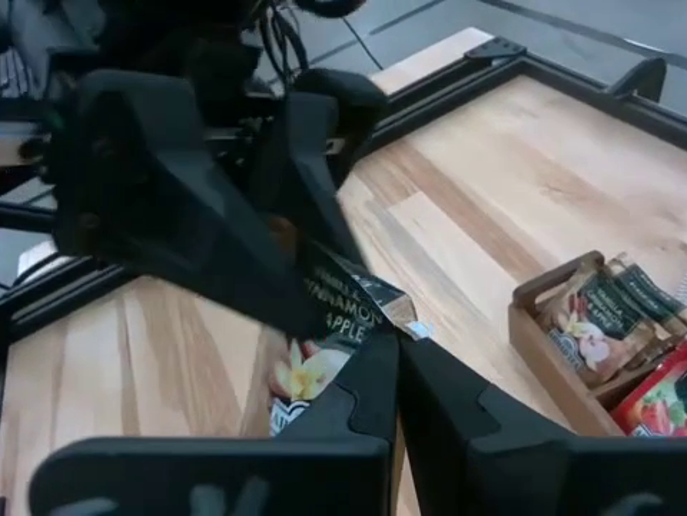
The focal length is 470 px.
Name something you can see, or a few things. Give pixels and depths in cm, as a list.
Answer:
- dark tea sachet (328, 337): 12.0 cm

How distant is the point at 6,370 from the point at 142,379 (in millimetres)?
187

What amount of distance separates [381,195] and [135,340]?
1.007 feet

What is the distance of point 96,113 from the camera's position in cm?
11.6

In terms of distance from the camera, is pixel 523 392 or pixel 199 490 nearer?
pixel 199 490

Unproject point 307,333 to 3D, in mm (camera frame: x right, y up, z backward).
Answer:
(-10, -20, -123)

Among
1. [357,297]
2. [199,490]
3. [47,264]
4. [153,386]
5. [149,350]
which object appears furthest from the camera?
[47,264]

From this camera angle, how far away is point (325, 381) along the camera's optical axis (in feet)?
0.395

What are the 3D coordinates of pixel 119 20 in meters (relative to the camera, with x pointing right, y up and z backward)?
(-0.067, 0.071, -0.139)

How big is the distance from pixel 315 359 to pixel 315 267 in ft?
0.080

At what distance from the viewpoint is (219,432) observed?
1.267 ft

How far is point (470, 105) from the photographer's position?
0.602 metres

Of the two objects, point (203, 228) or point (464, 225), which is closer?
point (203, 228)

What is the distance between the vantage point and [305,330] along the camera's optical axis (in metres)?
0.123

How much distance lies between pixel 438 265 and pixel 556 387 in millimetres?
160

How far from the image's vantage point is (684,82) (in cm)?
192.1

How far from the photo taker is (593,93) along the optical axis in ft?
1.716

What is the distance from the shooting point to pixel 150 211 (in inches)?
5.30
